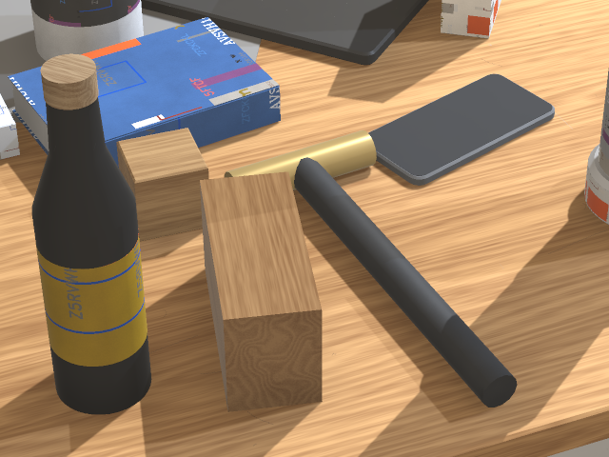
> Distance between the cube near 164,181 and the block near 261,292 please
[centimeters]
17 cm
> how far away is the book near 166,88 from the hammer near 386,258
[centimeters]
25 cm
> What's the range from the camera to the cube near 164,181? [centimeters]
114 cm
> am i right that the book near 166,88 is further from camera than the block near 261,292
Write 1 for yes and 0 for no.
1
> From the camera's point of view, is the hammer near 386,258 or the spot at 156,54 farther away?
The spot at 156,54
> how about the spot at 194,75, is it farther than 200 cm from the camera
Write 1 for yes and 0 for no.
0
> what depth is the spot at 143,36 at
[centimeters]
132 cm
